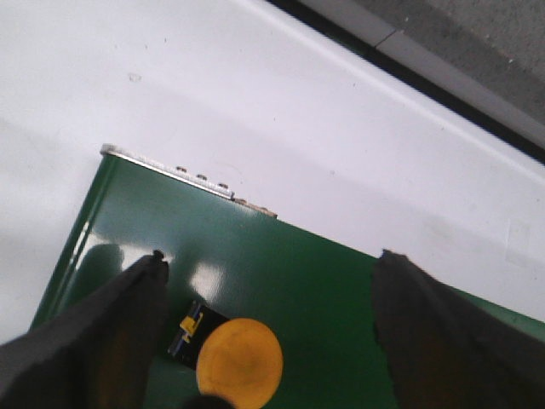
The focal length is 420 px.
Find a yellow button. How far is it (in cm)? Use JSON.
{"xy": [241, 362], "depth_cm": 19.7}
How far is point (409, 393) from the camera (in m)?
0.096
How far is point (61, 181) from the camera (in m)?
0.286
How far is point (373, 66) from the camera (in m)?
0.402
